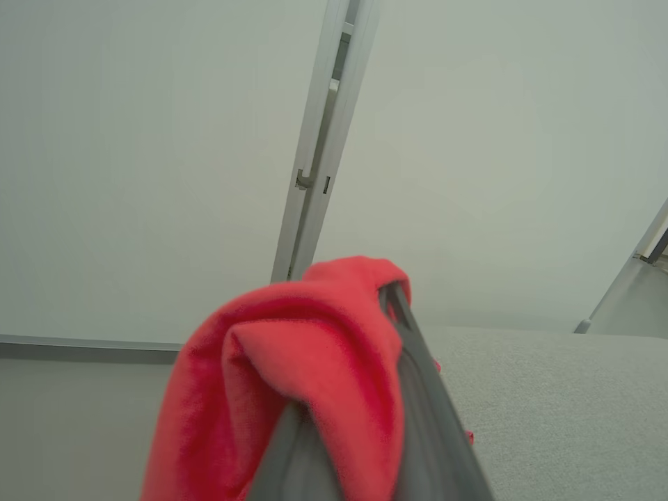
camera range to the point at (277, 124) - 60.0 cm
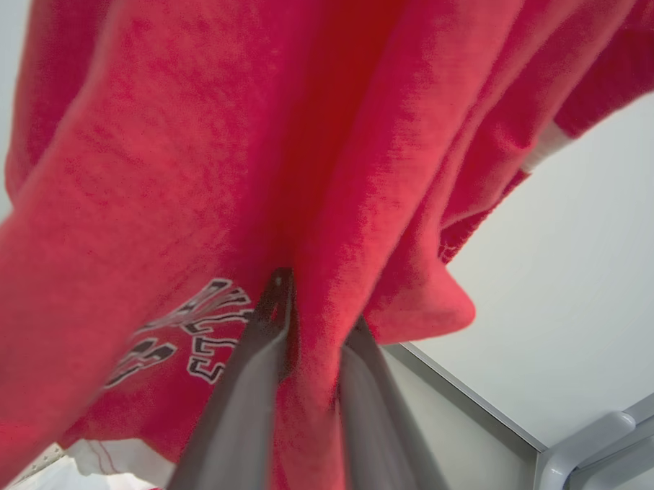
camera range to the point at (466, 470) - 66.0 cm
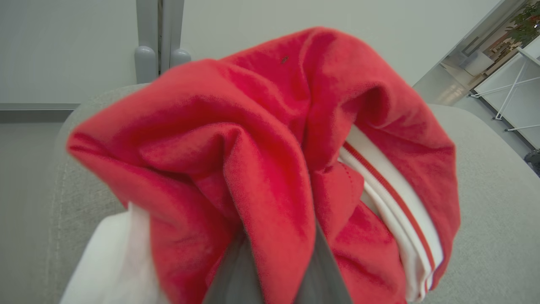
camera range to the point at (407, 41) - 64.7 cm
